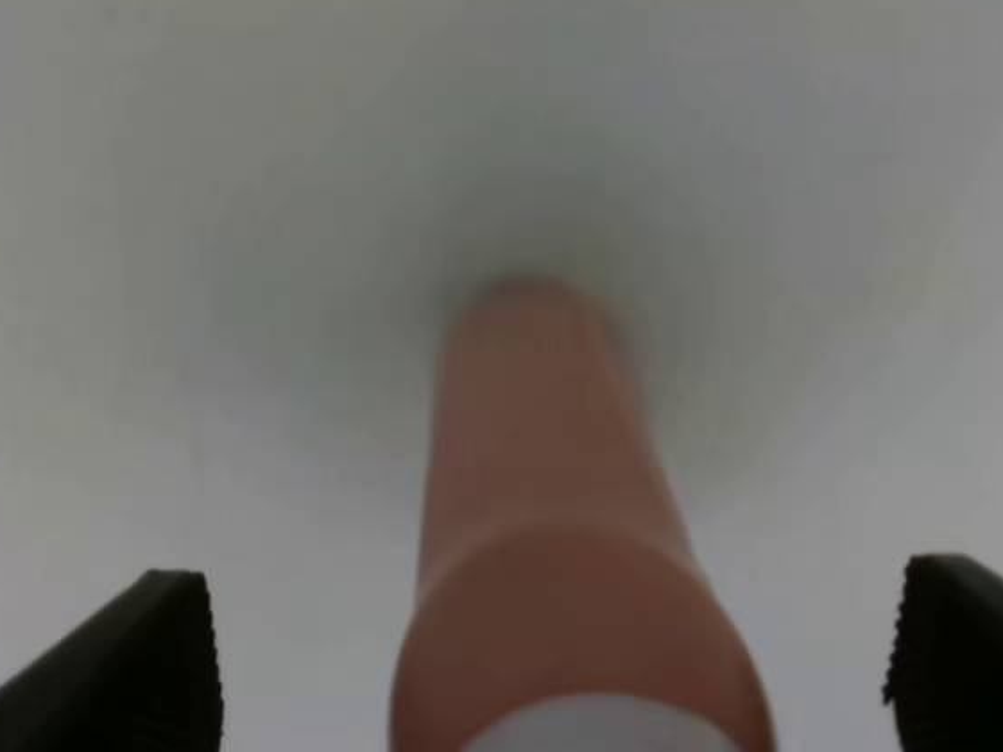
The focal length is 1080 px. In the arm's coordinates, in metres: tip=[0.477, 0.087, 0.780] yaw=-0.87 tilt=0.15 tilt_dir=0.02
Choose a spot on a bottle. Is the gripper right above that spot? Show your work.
Bottle: pixel (566, 555)
Spot straight below the gripper: (520, 434)
Error right in the picture ~ -0.002 m
Error up in the picture ~ 0.020 m, after correcting for the viewing angle (in raw pixels, the point is below the landing spot)
Picture right, in the arm's axes = (cos(yaw), sin(yaw)) = (cos(-0.87), sin(-0.87)) = (0.645, -0.764)
Picture up, in the arm's axes = (-sin(yaw), cos(yaw)) = (0.764, 0.645)
Move = error right * picture right + error up * picture up = -0.002 * (0.645, -0.764) + 0.020 * (0.764, 0.645) = (0.014, 0.014) m
New position = tip + move = (0.477, 0.087) + (0.014, 0.014) = (0.491, 0.101) m
Length of the move = sqrt(0.014**2 + 0.014**2) = 0.01980 m
Lined up (within 0.02 m)? 0.01980 < 0.02, so yes
